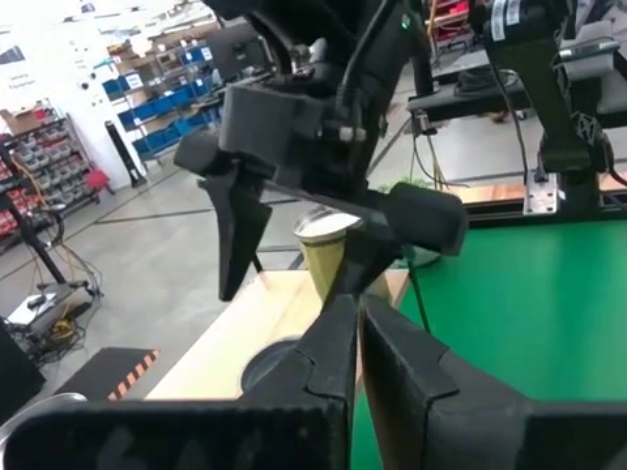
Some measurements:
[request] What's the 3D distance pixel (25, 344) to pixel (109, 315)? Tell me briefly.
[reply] roughly 0.54 metres
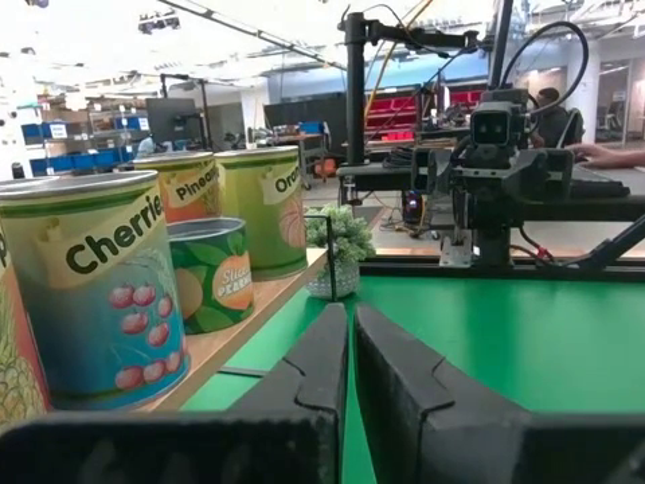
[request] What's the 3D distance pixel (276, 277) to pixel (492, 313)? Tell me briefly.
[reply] roughly 0.38 metres
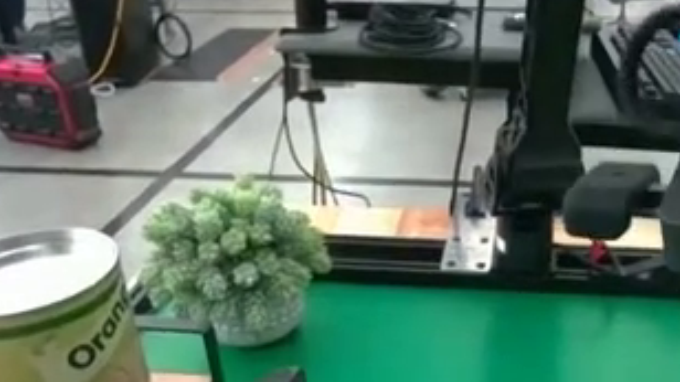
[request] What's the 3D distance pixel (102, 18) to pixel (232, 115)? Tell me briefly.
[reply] roughly 1.14 metres
